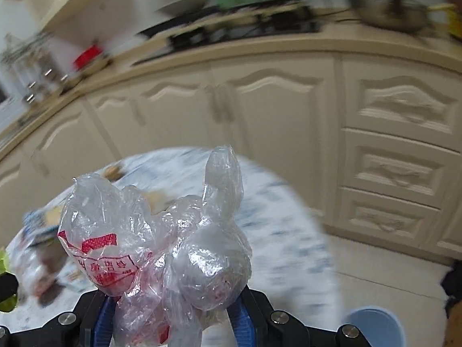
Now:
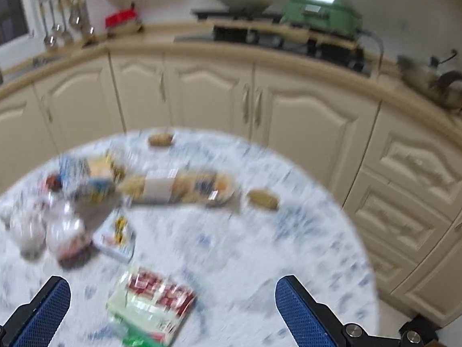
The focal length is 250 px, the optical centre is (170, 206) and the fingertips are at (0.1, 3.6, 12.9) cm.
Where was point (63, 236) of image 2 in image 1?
[30, 280]
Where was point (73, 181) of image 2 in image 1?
[31, 234]
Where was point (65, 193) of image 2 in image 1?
[28, 245]
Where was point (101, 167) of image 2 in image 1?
[56, 215]
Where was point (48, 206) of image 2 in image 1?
[26, 257]
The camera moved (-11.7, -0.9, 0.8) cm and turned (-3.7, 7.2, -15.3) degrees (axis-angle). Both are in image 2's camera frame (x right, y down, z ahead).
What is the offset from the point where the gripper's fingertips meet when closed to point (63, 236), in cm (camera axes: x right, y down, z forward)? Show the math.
Match in image 1: (30, 280)
Lens distortion: too large to triangulate
Depth: about 24.5 cm
Right of the camera: about -11.3 cm
Down from the camera: about 3.2 cm
From the fingertips = (right, down, depth) - fingertips = (-11.3, 3.2, 24.5) - (0.1, 3.6, 12.9) = (-11.4, -0.4, 11.6) cm
Between the fingers? no
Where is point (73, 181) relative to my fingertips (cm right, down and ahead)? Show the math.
Match in image 1: (31, 234)
Lens distortion: too large to triangulate
Depth: about 27.1 cm
Right of the camera: about -11.1 cm
Down from the camera: about -2.8 cm
From the fingertips = (right, down, depth) - fingertips = (-11.1, -2.8, 27.1) - (0.1, 3.6, 12.9) = (-11.2, -6.4, 14.2) cm
Between the fingers? no
